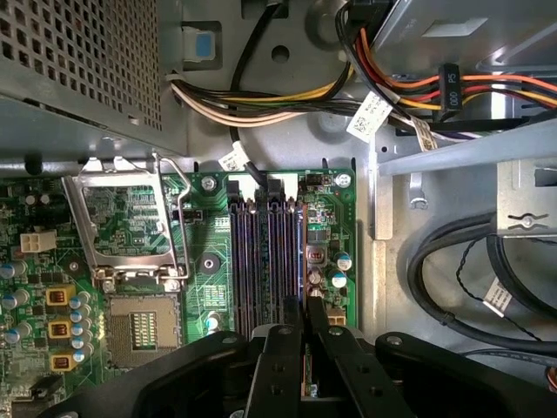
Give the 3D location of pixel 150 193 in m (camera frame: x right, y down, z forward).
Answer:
(-0.069, -0.010, 0.184)

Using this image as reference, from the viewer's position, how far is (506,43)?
0.455 feet

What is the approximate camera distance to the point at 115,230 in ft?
0.61

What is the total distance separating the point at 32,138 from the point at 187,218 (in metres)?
0.08

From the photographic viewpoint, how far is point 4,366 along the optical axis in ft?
0.62

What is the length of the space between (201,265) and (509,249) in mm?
175

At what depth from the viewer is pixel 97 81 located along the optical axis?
0.329 feet

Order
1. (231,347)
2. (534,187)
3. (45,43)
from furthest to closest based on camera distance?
(534,187) > (231,347) > (45,43)

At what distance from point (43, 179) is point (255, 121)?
0.12 metres

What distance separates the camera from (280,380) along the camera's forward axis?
0.275ft

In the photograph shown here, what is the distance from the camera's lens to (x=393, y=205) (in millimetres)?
198

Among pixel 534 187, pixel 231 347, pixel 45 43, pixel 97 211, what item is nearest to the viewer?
pixel 45 43

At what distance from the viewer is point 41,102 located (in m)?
0.07

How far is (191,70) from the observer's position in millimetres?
189

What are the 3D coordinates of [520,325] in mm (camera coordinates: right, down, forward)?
(141, 65, 198)

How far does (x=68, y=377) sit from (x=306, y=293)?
14.3 cm

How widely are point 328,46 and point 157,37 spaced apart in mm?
90

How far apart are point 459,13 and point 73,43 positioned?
0.387ft

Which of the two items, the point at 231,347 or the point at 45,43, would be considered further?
the point at 231,347

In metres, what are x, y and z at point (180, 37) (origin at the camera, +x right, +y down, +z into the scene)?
(-0.054, -0.095, 0.185)

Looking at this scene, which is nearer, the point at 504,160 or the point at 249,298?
the point at 504,160

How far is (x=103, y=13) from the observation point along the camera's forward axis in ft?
0.34
